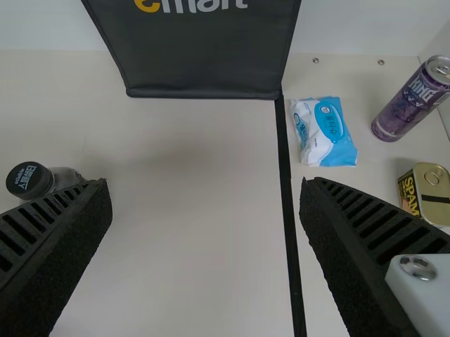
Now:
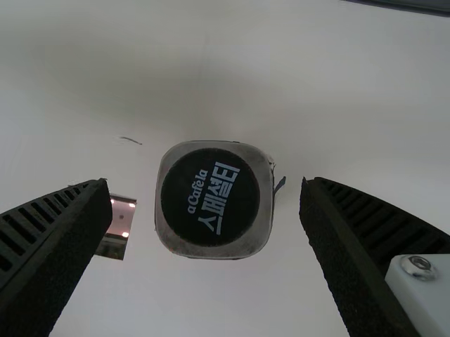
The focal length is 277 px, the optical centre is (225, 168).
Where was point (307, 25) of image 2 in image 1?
[146, 113]
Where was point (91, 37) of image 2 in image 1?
[20, 136]
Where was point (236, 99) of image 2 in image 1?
[104, 158]
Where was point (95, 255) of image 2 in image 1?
hidden
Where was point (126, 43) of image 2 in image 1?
[40, 136]
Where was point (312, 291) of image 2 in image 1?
[149, 263]
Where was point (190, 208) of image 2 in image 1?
[16, 182]
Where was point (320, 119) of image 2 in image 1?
[153, 162]
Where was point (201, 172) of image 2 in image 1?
[22, 170]
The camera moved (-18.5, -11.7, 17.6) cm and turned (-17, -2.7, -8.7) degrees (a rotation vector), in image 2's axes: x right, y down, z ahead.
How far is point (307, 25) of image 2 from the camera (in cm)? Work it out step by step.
Match in image 1: (146, 113)
Lens distortion: small
Corrected for the turn = (146, 113) rotated by (17, 2.7, 8.7) degrees = (168, 9)
Shift in x = 168 - 307 = -139 px
Pixels from centre = 168 - 225 = -57 px
Depth = (focal length × move right - pixels from centre × move ahead) / shift = (277 × (-18.5) - (-57) × 17.6) / (-139) = (-5124.5 - (-1003.2)) / (-139) = -4121.3 / (-139) = 29.6 cm
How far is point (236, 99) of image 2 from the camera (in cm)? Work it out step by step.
Match in image 1: (104, 158)
Lens distortion: small
Corrected for the turn = (104, 158) rotated by (17, 2.7, 8.7) degrees = (121, 55)
Shift in x = 121 - 236 = -115 px
Pixels from centre = 121 - 225 = -104 px
Depth = (focal length × move right - pixels from centre × move ahead) / shift = (277 × (-18.5) - (-104) × 17.6) / (-115) = (-5124.5 - (-1830.4)) / (-115) = -3294.1 / (-115) = 28.6 cm
